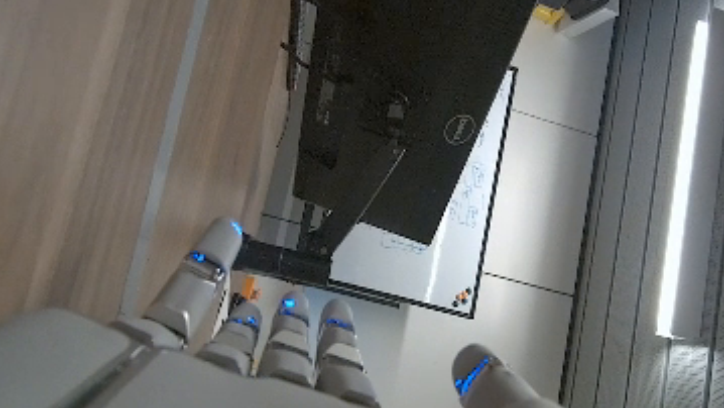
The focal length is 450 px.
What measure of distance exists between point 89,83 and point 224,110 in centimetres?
19.9

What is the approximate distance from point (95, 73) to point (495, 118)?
2103mm

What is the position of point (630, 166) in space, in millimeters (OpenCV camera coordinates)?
(1293, -157, 2145)

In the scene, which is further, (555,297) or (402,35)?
(555,297)

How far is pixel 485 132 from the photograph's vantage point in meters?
2.10

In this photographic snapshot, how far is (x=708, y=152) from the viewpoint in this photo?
5.485 feet

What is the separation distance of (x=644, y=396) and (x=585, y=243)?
0.82 m

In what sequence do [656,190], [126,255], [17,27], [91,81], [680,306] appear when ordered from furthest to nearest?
1. [656,190]
2. [680,306]
3. [126,255]
4. [91,81]
5. [17,27]

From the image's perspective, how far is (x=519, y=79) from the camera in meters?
2.47

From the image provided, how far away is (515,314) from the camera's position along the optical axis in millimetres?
2222

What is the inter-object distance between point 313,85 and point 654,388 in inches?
65.60

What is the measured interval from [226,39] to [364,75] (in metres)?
0.59

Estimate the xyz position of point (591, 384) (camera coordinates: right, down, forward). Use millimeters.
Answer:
(1074, 777, 1950)

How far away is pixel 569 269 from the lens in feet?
7.54

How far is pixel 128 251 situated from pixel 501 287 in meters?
2.21

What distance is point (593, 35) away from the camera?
257.2cm

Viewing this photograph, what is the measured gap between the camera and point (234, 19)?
0.35 metres

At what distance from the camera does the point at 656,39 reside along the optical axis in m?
2.23

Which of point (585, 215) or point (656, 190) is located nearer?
point (656, 190)

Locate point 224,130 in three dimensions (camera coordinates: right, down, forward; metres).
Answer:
(-0.112, -0.053, 0.385)

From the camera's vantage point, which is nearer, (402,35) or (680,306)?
(402,35)

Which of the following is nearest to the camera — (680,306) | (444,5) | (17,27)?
(17,27)

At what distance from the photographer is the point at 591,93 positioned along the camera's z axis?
2506 mm
